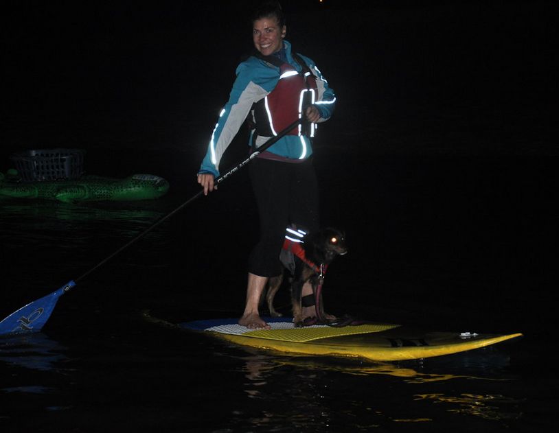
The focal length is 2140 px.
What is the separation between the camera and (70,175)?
30.3 metres

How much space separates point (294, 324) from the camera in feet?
44.7

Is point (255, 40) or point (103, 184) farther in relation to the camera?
point (103, 184)

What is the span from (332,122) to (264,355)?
3915cm

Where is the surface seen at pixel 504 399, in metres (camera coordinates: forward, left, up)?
(10.70, -1.12, -0.91)

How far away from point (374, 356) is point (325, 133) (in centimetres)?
3637

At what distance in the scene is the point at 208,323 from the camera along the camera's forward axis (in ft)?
45.2

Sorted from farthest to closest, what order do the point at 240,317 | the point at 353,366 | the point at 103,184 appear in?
the point at 103,184, the point at 240,317, the point at 353,366

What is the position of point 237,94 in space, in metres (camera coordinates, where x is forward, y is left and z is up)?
(12.70, 0.25, 0.73)

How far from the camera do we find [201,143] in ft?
156

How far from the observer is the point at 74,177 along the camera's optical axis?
99.0 ft

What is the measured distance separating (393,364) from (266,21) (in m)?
2.20

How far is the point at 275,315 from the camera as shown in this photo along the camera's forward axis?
1453 centimetres

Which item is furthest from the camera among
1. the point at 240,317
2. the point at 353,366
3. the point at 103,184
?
the point at 103,184

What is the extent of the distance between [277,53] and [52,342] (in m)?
2.23

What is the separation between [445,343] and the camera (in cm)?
1234

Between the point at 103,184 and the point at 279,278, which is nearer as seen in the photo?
the point at 279,278

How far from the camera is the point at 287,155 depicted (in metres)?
13.1

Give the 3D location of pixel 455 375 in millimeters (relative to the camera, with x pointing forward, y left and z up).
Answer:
(11617, -957, -862)

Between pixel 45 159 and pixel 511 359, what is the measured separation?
60.0ft

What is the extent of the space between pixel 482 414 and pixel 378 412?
49cm

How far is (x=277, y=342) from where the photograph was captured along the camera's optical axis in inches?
502
